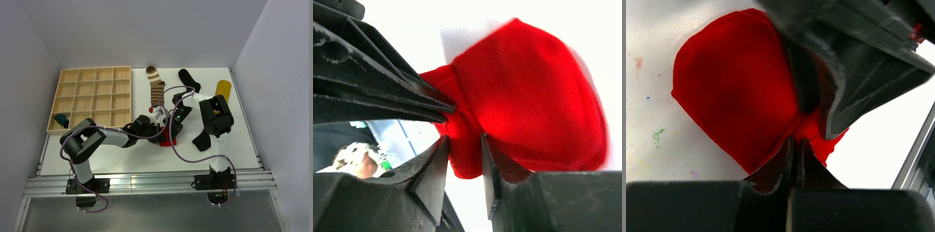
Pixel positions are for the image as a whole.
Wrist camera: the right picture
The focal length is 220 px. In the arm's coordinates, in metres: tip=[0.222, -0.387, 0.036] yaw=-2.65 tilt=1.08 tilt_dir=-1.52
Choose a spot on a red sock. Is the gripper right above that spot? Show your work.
Red sock: pixel (734, 103)
Spot straight below the gripper: (778, 140)
Gap right in the image ≈ -0.037 m
Gap up in the image ≈ 0.024 m
Image right, in the arm's axes = (cos(yaw), sin(yaw)) = (cos(-2.65), sin(-2.65)) = (-0.882, -0.472)
Image up, in the arm's axes = (-sin(yaw), cos(yaw)) = (0.472, -0.882)
Move = gap right × image right + gap up × image up = -0.037 × (-0.882, -0.472) + 0.024 × (0.472, -0.882) = (0.044, -0.004) m
Target = tip + move = (0.222, -0.387) + (0.044, -0.004) = (0.266, -0.391) m
Distance to move = √(0.044² + (-0.004)²) = 0.044 m
Lined up (within 0.02 m)? 0.044 ≥ 0.02, so no
